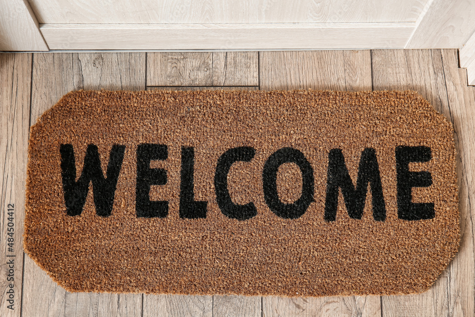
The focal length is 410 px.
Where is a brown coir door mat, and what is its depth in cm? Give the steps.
Pixel: (243, 193)
Edges: (27, 193), (456, 193)
Apparent size = 456 − 27 = 429 px
Real size ≈ 74.0 cm
Depth = focal length × real size / apparent size = 410 × 74.0 / 429 = 70.7 cm
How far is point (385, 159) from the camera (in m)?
0.704
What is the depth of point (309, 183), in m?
0.703
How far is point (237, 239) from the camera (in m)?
0.700
